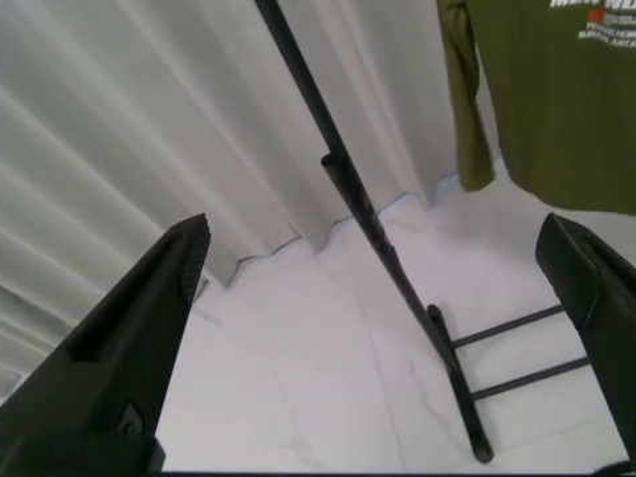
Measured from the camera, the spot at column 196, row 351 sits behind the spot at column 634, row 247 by 44 centimetres.
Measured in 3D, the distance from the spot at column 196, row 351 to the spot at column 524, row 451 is 105 centimetres.
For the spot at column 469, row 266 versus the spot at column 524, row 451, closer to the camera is the spot at column 524, row 451.
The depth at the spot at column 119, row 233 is 138 centimetres.
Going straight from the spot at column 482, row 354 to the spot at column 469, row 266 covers 27 centimetres.
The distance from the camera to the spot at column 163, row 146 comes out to 121 centimetres.
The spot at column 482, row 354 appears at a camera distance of 108 centimetres.
